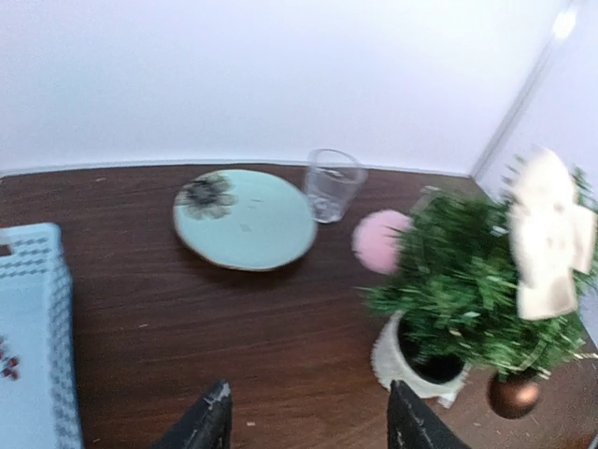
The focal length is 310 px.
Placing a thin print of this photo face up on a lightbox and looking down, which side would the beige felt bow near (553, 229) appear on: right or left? right
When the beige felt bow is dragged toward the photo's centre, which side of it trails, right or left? right
